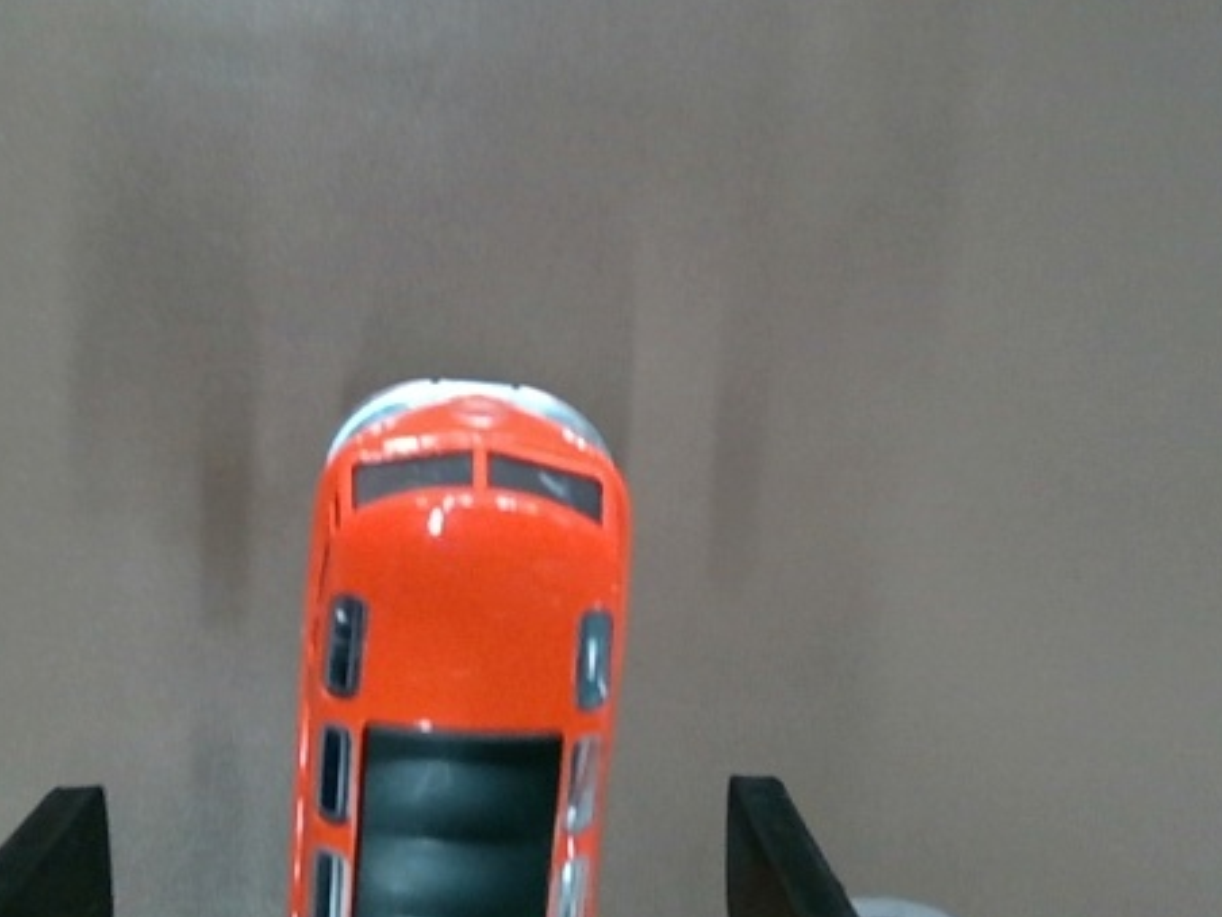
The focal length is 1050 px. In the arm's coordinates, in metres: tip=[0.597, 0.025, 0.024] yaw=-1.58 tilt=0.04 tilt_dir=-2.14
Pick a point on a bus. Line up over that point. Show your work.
Bus: at (471, 509)
Spot straight below the gripper: (423, 803)
Error right in the picture ≈ 0.009 m
Error up in the picture ≈ 0.052 m
Picture right, in the arm's axes = (cos(yaw), sin(yaw)) = (cos(-1.58), sin(-1.58)) = (-0.009, -1.000)
Picture up, in the arm's axes = (-sin(yaw), cos(yaw)) = (1.000, -0.009)
Move = error right × picture right + error up × picture up = 0.009 × (-0.009, -1.000) + 0.052 × (1.000, -0.009) = (0.052, -0.009) m
New position = tip + move = (0.597, 0.025) + (0.052, -0.009) = (0.649, 0.016) m
Length of the move = √(0.052² + (-0.009)²) = 0.053 m
Lined up already (within 0.02 m)? 0.053 ≥ 0.02, so no
